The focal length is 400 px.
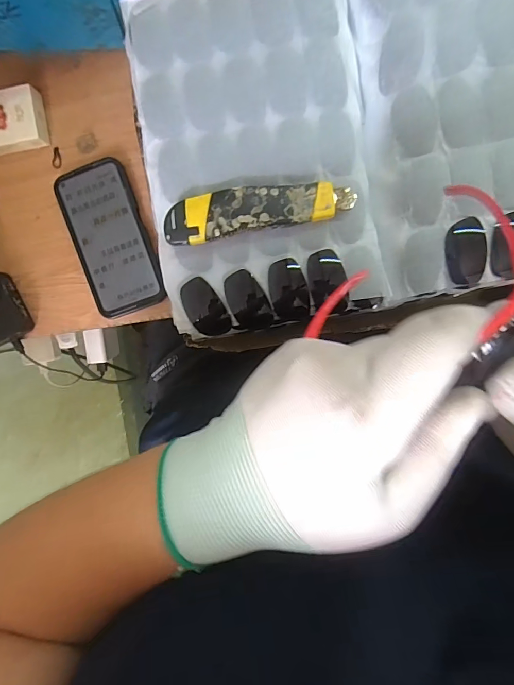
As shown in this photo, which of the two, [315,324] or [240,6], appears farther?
[240,6]

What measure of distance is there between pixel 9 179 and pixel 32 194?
0.030m

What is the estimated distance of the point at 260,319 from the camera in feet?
1.261

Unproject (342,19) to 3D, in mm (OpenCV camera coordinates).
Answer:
(71, -269, 330)

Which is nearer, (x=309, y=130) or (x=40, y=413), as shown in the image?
(x=309, y=130)

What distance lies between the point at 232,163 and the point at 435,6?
0.202m

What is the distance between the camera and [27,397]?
0.743 metres

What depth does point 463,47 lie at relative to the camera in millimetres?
321

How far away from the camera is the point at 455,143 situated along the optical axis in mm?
332

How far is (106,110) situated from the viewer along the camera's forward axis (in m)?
0.441

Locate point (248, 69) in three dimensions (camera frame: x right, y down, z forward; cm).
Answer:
(-0.7, -23.4, 34.0)

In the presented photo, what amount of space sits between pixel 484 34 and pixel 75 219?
0.420 m

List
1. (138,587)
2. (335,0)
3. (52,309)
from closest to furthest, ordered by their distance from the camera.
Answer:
(138,587) < (335,0) < (52,309)

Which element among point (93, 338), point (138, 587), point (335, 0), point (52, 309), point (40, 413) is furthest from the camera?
point (40, 413)

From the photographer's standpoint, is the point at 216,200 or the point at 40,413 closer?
the point at 216,200

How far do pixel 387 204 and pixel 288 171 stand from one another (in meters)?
0.093

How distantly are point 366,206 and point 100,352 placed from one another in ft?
1.299

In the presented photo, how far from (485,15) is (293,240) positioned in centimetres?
23.2

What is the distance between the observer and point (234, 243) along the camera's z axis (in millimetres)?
349

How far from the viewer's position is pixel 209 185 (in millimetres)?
348

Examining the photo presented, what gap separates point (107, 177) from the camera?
43.4 cm

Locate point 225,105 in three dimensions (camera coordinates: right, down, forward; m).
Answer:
(-0.028, -0.206, 0.344)

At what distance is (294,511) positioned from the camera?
149 millimetres
